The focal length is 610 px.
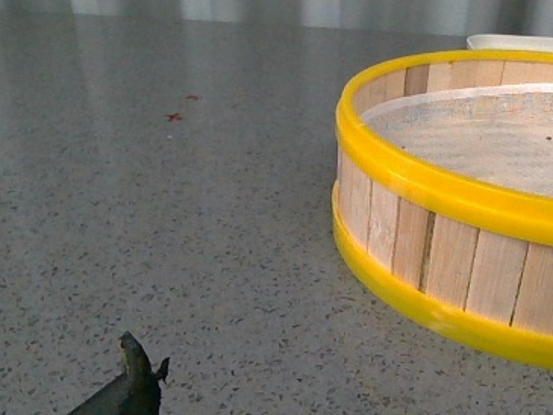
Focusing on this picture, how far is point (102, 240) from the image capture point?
0.303 meters

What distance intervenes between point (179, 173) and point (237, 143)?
5.7 centimetres

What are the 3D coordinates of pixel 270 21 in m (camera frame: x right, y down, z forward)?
(-0.005, -0.229, 0.775)

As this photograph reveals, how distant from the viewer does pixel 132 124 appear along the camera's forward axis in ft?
1.474

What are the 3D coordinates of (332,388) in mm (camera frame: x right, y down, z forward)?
(20, 64, 208)

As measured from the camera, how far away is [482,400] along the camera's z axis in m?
0.199

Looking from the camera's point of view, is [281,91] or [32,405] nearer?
[32,405]

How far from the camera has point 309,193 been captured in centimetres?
34.6

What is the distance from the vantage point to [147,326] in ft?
0.796

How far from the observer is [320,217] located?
0.320 m

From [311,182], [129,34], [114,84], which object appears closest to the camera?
[311,182]

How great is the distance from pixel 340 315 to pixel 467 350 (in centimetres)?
5.3

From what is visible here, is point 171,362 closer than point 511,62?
Yes

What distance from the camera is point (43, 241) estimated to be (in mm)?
304

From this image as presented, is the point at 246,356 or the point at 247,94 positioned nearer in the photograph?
the point at 246,356

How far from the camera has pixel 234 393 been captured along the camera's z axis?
0.682ft

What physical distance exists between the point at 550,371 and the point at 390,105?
0.600 ft

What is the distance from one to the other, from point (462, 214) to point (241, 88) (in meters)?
0.350

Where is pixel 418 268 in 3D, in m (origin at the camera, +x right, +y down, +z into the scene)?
(0.055, 0.024, 0.229)

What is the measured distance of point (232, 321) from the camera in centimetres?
24.4

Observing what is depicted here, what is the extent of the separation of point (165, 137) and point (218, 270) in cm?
17.3

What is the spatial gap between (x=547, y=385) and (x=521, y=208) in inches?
2.65

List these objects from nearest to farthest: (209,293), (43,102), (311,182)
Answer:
(209,293) < (311,182) < (43,102)
